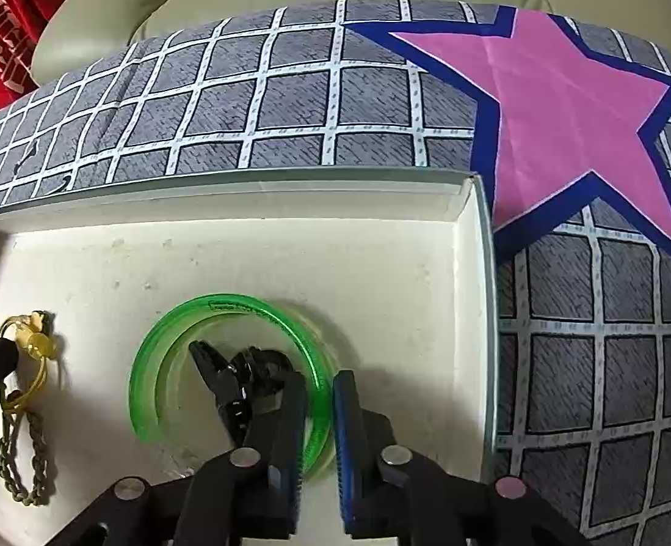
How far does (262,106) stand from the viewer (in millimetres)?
174

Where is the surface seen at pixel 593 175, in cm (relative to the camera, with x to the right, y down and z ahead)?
(12.4, -4.8, 14.5)

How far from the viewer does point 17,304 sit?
0.159 metres

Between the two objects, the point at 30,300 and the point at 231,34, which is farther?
the point at 231,34

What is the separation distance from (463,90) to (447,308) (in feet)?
0.360

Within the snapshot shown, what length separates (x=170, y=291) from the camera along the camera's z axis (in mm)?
148

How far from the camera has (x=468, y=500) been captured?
2.50 inches

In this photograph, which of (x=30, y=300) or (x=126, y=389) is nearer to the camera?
(x=126, y=389)

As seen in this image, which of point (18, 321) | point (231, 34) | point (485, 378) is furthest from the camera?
point (231, 34)

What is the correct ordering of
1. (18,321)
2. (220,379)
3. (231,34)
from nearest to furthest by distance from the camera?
1. (220,379)
2. (18,321)
3. (231,34)

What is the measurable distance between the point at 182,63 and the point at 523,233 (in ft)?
0.702

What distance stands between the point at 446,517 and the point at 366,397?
74 mm

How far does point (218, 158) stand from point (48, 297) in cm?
11.7

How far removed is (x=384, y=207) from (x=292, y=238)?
1.50 inches

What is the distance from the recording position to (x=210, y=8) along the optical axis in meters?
0.367

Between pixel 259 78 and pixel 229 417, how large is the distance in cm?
16.6

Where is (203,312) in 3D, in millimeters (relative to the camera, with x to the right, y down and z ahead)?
(-50, 15, 136)

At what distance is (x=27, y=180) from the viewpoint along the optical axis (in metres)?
0.192

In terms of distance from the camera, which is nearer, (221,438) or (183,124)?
(221,438)

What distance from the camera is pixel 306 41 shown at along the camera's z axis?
0.185 meters

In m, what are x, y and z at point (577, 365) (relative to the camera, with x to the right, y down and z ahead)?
(0.096, 0.035, 0.123)

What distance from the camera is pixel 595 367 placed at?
0.400 feet

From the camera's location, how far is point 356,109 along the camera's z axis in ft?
0.546
